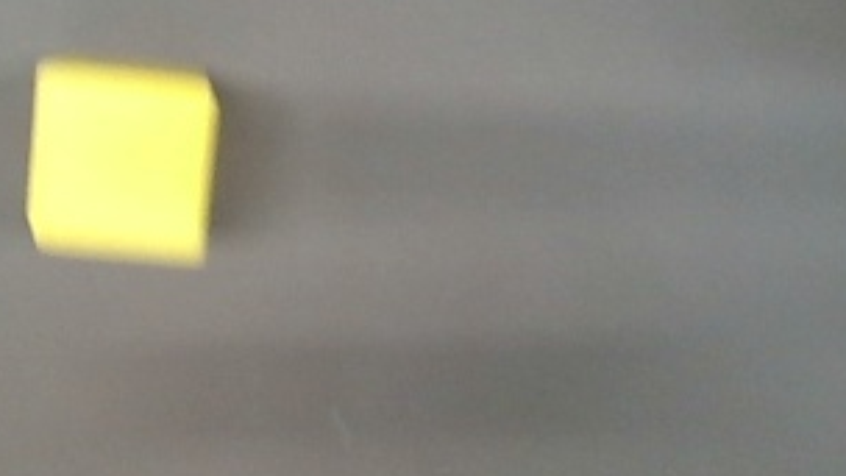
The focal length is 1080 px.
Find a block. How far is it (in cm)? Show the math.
Pixel: (123, 157)
Endpoints: (28, 154), (216, 170)
Span in pixels = sqrt((216 - 28)^2 + (170 - 154)^2) = 189 px
True span: about 5.3 cm
Depth = focal length * true span / span in pixels = 1080 * 5.3 / 189 = 30.3 cm
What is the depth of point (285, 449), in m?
0.38
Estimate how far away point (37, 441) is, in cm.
37.5
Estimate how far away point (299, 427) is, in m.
0.38
